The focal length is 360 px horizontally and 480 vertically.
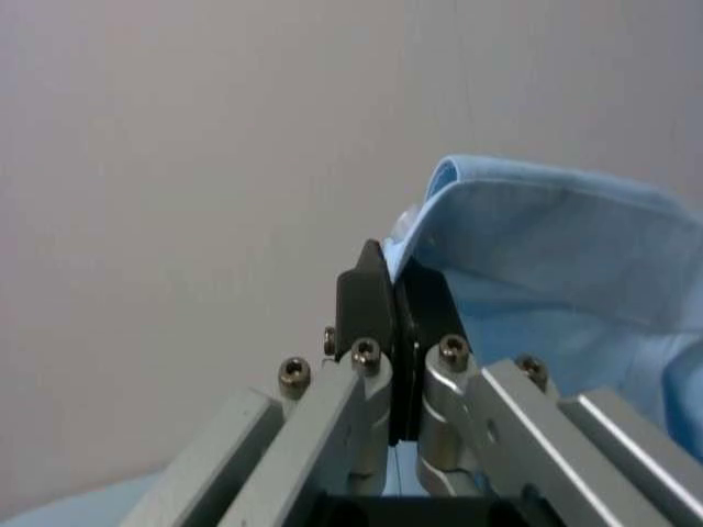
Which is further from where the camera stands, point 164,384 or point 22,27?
point 164,384

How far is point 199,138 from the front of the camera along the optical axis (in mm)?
638

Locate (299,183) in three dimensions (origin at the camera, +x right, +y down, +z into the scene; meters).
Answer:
(-0.090, -0.111, 0.646)

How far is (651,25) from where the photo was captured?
0.55m

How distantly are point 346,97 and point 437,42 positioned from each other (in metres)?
0.16

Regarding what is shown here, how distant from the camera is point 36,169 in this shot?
0.67m

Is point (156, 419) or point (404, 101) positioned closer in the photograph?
point (404, 101)

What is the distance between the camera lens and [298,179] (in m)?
0.64

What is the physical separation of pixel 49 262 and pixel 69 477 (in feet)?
0.93

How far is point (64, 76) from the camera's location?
2.055ft

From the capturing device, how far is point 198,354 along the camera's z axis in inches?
29.35

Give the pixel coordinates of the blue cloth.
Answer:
(548, 253)

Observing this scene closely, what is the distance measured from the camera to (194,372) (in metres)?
0.76

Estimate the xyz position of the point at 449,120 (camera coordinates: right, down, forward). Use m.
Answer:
(0.171, -0.184, 0.604)

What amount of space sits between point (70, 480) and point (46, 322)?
211mm

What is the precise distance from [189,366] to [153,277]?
15.8 centimetres

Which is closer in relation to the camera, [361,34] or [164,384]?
[361,34]

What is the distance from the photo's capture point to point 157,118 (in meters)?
0.63
